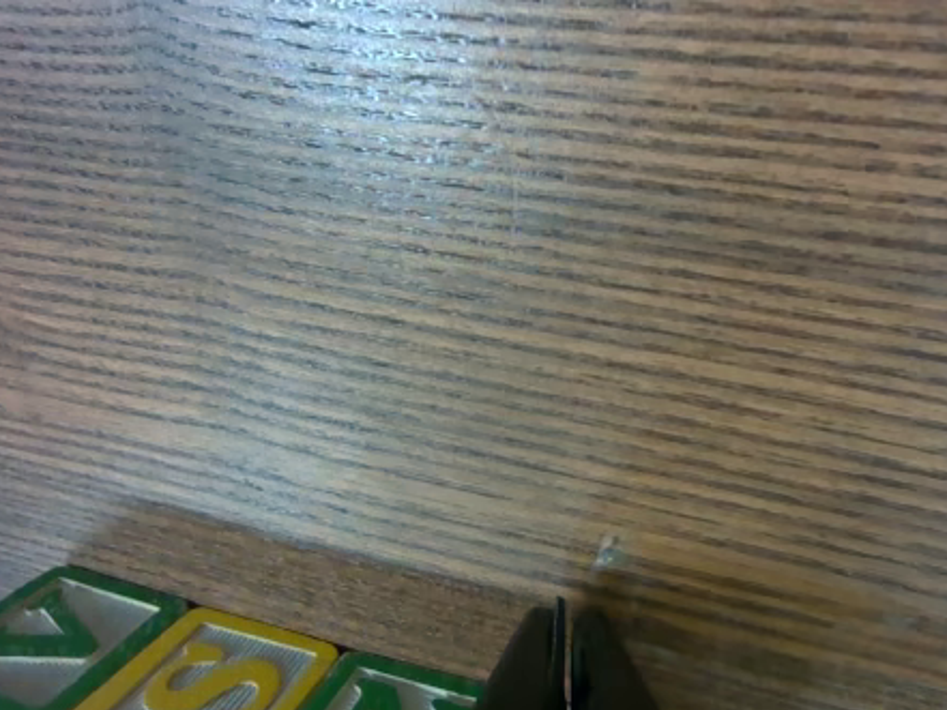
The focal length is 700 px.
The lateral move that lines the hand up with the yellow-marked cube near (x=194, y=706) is 2.2 inches left.
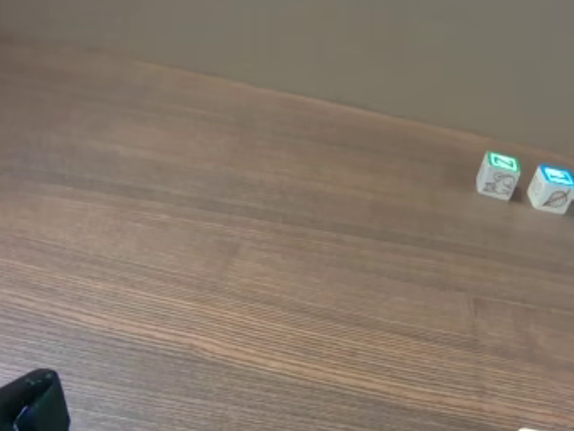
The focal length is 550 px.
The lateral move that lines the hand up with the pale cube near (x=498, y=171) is 5.6 inches right.
